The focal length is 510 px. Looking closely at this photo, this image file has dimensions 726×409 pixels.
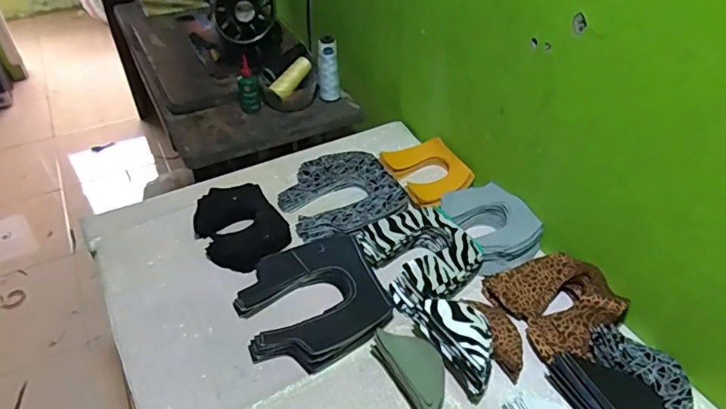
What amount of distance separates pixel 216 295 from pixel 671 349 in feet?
1.951

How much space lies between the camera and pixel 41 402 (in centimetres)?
133.8

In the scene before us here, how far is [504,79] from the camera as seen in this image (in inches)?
28.62

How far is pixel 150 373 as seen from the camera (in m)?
0.623

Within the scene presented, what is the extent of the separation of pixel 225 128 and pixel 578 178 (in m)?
0.667

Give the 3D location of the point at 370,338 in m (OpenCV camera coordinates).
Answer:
(0.009, 0.172, 0.651)

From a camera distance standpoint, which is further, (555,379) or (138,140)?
(138,140)

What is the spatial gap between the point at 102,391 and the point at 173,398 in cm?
92.0

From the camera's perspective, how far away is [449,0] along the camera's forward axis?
2.588 ft

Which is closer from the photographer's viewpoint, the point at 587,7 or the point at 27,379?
the point at 587,7

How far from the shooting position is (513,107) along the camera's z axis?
0.735 metres

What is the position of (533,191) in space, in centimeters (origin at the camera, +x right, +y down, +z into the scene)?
(25.6, -2.0, 76.1)

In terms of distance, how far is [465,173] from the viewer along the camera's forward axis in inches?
34.23

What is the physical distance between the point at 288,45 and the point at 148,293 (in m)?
0.689

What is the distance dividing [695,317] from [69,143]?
2.469m

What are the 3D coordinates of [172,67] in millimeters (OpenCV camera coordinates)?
(-429, -307, 1138)

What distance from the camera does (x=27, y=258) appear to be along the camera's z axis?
68.64 inches

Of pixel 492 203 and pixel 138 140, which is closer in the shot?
pixel 492 203

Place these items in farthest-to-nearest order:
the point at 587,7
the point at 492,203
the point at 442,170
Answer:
the point at 442,170
the point at 492,203
the point at 587,7

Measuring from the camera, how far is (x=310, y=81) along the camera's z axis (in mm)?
1071

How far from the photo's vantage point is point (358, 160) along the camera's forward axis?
0.897 meters

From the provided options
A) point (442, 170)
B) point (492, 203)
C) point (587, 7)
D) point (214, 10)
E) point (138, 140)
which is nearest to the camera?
point (587, 7)

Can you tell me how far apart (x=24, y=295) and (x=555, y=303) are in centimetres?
161.0
